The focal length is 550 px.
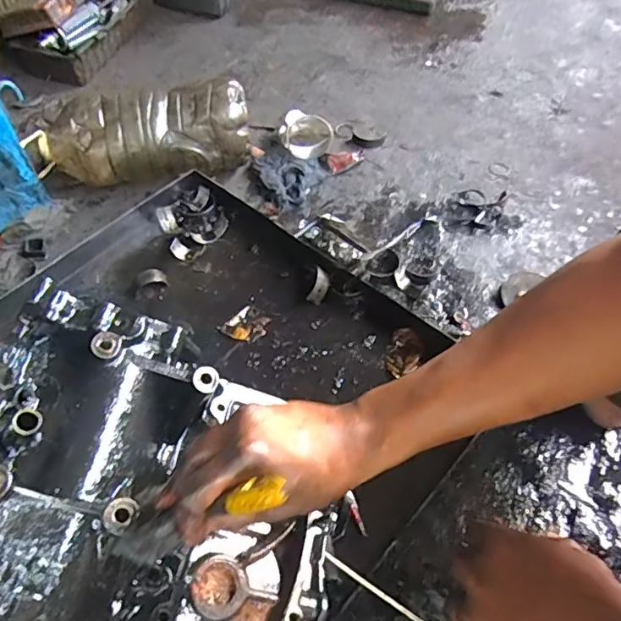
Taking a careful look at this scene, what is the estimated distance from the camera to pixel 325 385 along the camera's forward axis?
823 millimetres

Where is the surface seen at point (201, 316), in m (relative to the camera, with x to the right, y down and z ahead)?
(-0.178, 0.010, 0.895)

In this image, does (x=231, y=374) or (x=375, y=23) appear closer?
(x=231, y=374)

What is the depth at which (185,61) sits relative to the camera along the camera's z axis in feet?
4.48

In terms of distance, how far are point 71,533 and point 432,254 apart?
77.9 centimetres

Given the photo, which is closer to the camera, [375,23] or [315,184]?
[315,184]

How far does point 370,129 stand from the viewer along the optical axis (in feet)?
3.96

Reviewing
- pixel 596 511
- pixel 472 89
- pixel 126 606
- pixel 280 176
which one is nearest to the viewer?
pixel 126 606

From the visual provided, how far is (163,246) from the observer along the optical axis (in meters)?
0.97

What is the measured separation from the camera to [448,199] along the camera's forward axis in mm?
1077

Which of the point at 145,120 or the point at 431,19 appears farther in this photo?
the point at 431,19

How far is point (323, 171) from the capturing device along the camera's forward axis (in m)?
1.11

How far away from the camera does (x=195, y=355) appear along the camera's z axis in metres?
0.48

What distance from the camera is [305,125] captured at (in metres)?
1.12

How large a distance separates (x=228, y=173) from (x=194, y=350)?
69.0 cm

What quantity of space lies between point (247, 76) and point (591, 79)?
844 mm

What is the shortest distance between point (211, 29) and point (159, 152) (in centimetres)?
65.3

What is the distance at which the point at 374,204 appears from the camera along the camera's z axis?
106.3 centimetres

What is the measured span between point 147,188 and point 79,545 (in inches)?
33.26

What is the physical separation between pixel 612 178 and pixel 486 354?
1.00 metres

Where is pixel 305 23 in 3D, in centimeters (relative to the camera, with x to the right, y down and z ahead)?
(-1.3, -78.1, 148.4)

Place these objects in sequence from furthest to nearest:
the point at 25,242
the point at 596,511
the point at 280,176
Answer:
the point at 280,176, the point at 25,242, the point at 596,511

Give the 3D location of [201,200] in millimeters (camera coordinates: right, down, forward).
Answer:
(-210, -211, 1053)
